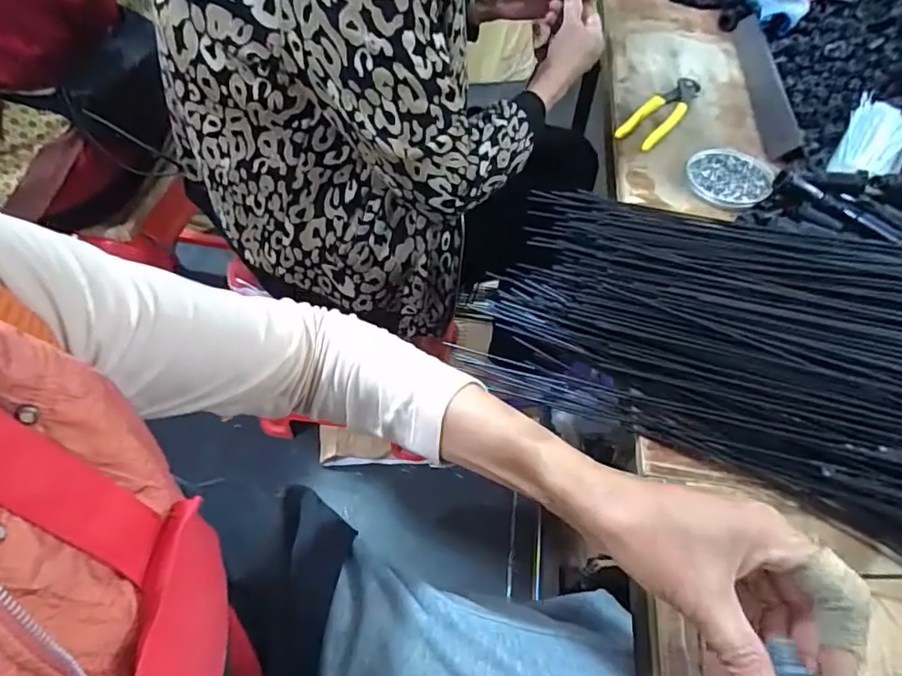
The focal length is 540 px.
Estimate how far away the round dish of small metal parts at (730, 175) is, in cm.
60.2
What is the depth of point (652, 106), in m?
0.662
